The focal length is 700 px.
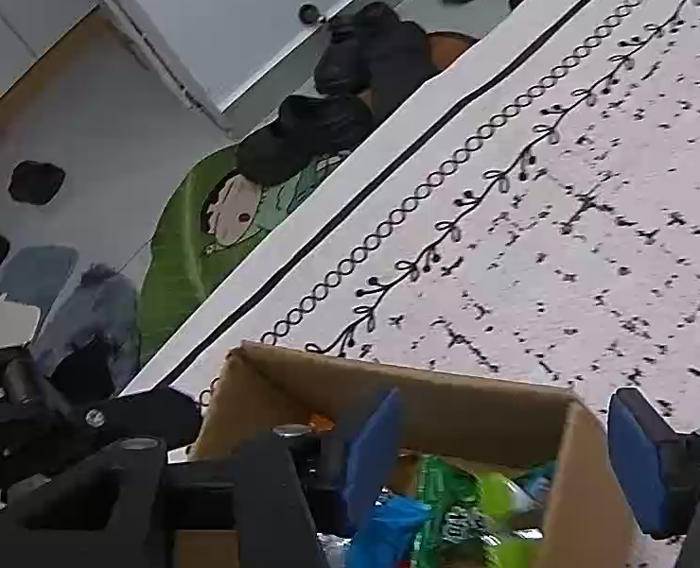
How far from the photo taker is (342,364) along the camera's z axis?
0.254m

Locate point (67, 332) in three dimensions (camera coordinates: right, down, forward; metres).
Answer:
(-0.558, 0.099, 1.309)

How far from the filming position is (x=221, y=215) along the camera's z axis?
4.165ft

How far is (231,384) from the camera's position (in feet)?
0.947

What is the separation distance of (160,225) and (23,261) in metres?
0.485

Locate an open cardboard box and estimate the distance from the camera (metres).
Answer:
(582, 481), 0.200 metres

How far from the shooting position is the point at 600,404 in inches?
11.46

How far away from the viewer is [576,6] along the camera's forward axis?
426mm

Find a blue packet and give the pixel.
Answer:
(382,538)

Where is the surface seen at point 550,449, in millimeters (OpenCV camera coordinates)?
(70, 60, 243)

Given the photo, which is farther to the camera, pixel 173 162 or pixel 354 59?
pixel 173 162

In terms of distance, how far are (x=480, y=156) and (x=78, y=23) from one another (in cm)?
220.9

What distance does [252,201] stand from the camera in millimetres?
1241

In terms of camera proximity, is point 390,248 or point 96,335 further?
point 96,335

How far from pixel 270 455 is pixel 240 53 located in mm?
1327

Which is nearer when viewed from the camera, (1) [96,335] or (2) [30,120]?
(1) [96,335]

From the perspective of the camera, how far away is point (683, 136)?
33.2cm

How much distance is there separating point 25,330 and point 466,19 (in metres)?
1.106

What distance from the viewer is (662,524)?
0.280ft
